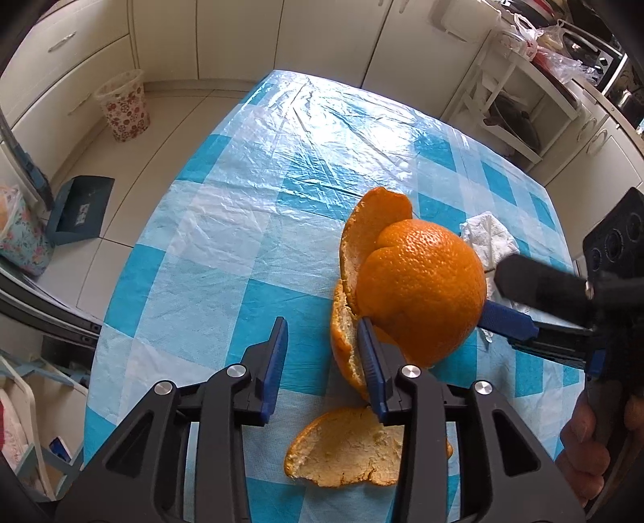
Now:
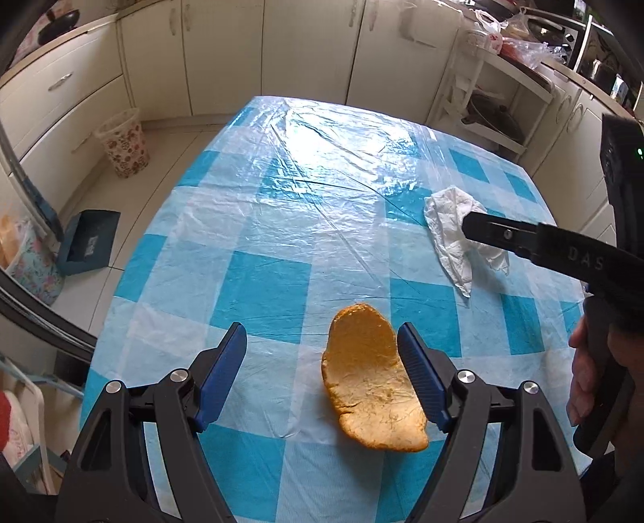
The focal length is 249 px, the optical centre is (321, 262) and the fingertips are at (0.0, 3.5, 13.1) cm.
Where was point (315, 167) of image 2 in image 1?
[345, 170]
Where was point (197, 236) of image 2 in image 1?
[203, 255]
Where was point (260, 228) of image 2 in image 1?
[280, 249]
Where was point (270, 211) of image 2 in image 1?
[293, 227]
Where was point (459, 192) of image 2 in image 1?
[494, 222]
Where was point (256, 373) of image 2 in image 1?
[280, 426]
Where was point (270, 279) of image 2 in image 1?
[294, 319]
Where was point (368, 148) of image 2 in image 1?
[403, 152]
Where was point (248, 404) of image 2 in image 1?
[269, 456]
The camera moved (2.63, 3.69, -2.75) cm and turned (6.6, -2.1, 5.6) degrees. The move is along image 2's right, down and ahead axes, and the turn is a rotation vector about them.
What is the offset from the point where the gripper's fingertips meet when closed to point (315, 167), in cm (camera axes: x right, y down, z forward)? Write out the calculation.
Match in image 1: (345, 170)
Lens distortion: small
Without the rotation = (345, 170) rotated by (-6.6, 2.1, -5.6) degrees = (346, 199)
Disparity in y = 199 - 167 = 32 px
Pixels from centre = 199 - 262 = -63 px
Depth = (focal length * move down - pixels from centre * move ahead) / disparity = (249 * 3.69 - (-63) * (-2.75)) / 32 = (918.81 - 173.25) / 32 = 745.56 / 32 = 23.3 cm
Right of the camera ≈ -0.5 cm
Down from the camera ≈ -9.4 cm
Offset = (right, down, depth) - fingertips = (-0.5, -9.4, 23.3) - (0.0, 3.5, 13.1) = (-0.5, -12.9, 10.2) cm
If I closed now, would that point be between the fingertips? no
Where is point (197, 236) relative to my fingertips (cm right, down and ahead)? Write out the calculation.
Match in image 1: (203, 255)
Lens distortion: small
Without the rotation = (203, 255) rotated by (-6.6, 2.1, -5.6) degrees = (215, 295)
Disparity in y = 295 - 236 = 59 px
Pixels from centre = 295 - 262 = 33 px
Depth = (focal length * move down - pixels from centre * move ahead) / disparity = (249 * 3.69 - 33 * (-2.75)) / 59 = (918.81 - (-90.75)) / 59 = 1009.56 / 59 = 17.1 cm
Right of the camera ≈ -9.4 cm
Down from the camera ≈ -1.9 cm
Offset = (right, down, depth) - fingertips = (-9.4, -1.9, 17.1) - (0.0, 3.5, 13.1) = (-9.4, -5.4, 4.0) cm
If I closed now, would that point be between the fingertips? no
